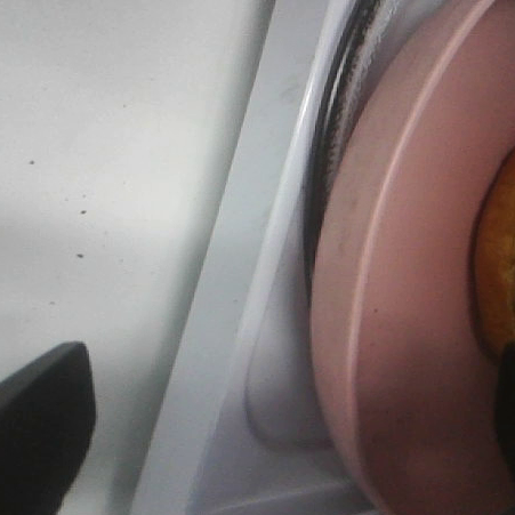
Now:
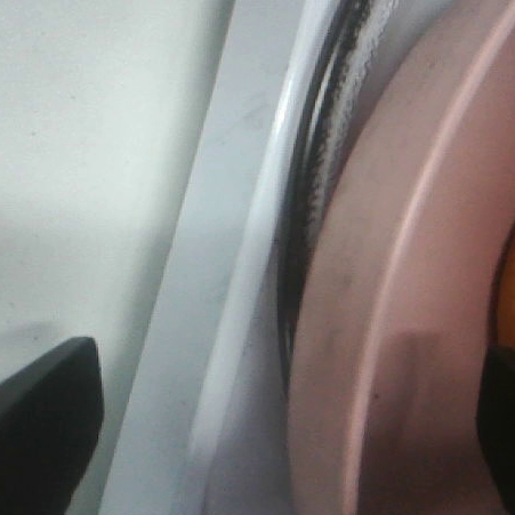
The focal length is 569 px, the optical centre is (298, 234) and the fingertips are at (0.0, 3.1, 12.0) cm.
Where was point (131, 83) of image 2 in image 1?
[191, 71]
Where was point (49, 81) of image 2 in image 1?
[133, 67]
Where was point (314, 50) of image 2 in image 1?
[333, 45]
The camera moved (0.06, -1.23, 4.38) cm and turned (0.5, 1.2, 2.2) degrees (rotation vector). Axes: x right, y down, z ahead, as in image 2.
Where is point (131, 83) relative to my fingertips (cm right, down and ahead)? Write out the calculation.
Match in image 1: (191, 71)
Lens distortion: small
Without the rotation = (191, 71) rotated by (-0.5, -1.2, -2.2) degrees = (173, 80)
Disparity in x = 173 − 131 = 42 px
Pixels from centre = 173 − 298 = -125 px
Depth = (focal length × move right − pixels from centre × move ahead) / disparity = (569 × 0.06 − (-125) × 4.38) / 42 = (34.14 − (-547.5)) / 42 = 581.64 / 42 = 13.8 cm
Right of the camera = (x − centre x) × depth / focal length = (131 − 298) × 13.8 / 569 = -4.1 cm
Down from the camera = (y − centre y) × depth / focal length = (83 − 234) × 13.8 / 569 = -3.7 cm
Offset = (right, down, depth) − fingertips = (-4.1, -3.7, 13.8) − (0.0, 3.1, 12.0) = (-4.1, -6.8, 1.8) cm
Between the fingers? no
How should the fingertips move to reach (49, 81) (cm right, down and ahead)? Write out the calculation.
Match in image 1: (133, 67)
Lens distortion: small
Without the rotation = (133, 67) rotated by (-0.5, -1.2, -2.2) degrees = (114, 78)
Disparity in x = 114 − 49 = 65 px
Pixels from centre = 114 − 298 = -184 px
Depth = (focal length × move right − pixels from centre × move ahead) / disparity = (569 × 0.06 − (-184) × 4.38) / 65 = (34.14 − (-805.92)) / 65 = 840.06 / 65 = 12.9 cm
Right of the camera = (x − centre x) × depth / focal length = (49 − 298) × 12.9 / 569 = -5.6 cm
Down from the camera = (y − centre y) × depth / focal length = (81 − 234) × 12.9 / 569 = -3.5 cm
Offset = (right, down, depth) − fingertips = (-5.6, -3.5, 12.9) − (0.0, 3.1, 12.0) = (-5.6, -6.6, 0.9) cm
Between the fingers? no
